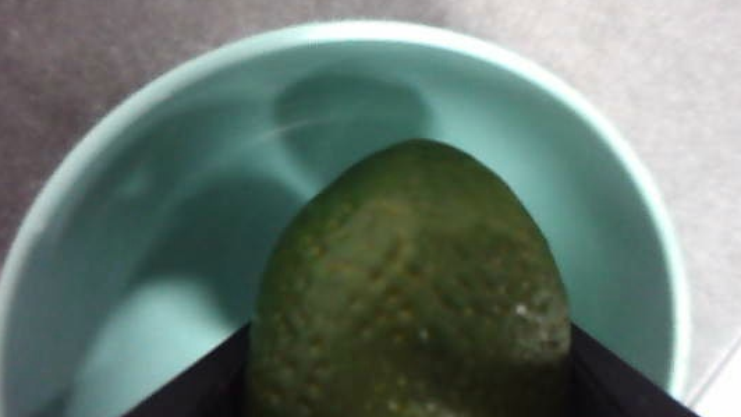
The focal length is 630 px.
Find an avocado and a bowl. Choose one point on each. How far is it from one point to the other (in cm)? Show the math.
Avocado: pixel (407, 371), depth: about 7.9 cm
Bowl: pixel (144, 241), depth: about 13.3 cm
Difference in the image plane: about 5.6 cm
Depth difference = 13.3 - 7.9 = 5.4 cm
Total distance = sqrt(difference in the image plane^2 + depth difference^2) = sqrt(5.6^2 + 5.4^2) = 7.8 cm
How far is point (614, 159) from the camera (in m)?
0.119
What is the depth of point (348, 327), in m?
0.082
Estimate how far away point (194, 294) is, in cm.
14.2
